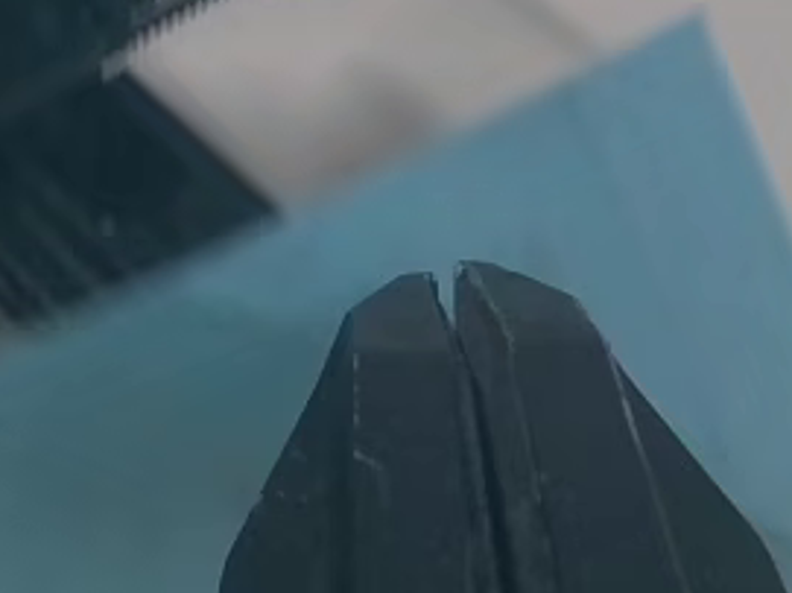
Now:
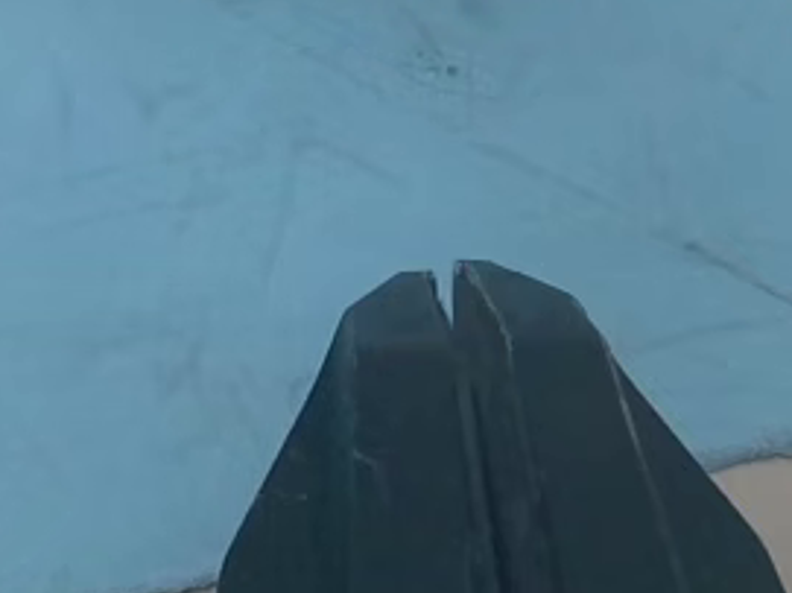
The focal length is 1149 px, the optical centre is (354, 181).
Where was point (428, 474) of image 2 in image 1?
on the gripper
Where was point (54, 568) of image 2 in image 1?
out of view
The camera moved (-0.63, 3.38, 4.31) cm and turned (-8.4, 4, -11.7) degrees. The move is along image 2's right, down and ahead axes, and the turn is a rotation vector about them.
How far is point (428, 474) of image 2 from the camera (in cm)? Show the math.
Same point in image 1: it moves with the camera, so can't triangulate
Depth ≈ 6.8 cm
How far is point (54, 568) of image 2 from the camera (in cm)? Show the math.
Same point in image 1: out of view, so can't triangulate
Depth ≈ 9.2 cm
